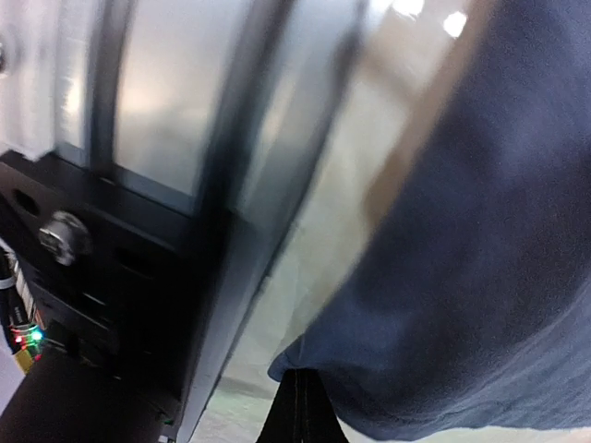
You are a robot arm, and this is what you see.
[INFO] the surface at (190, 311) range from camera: 7.0 centimetres
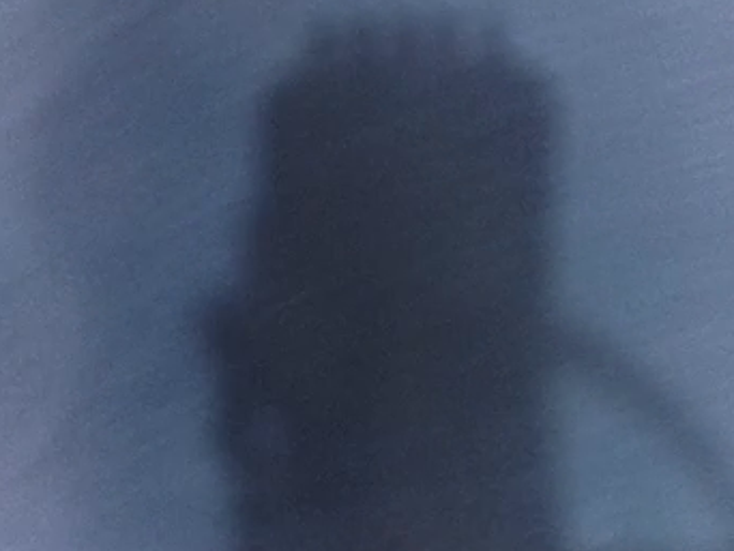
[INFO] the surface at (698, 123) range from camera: 8.0 centimetres
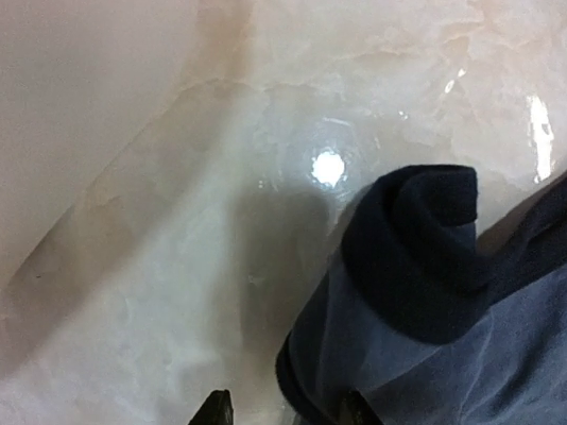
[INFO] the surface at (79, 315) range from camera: 13.4 centimetres
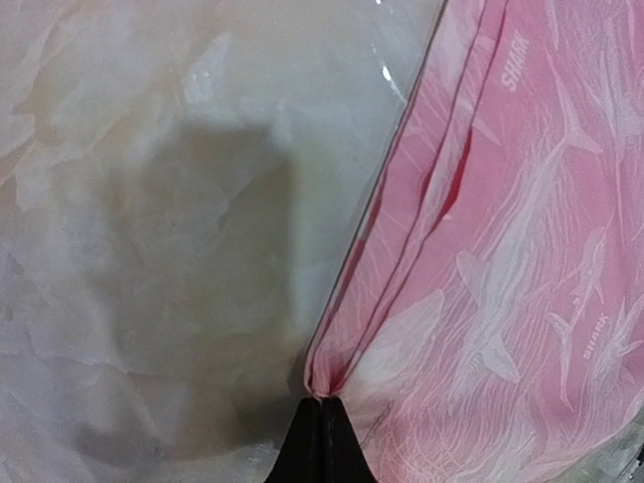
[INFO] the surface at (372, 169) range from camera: 9.1 centimetres
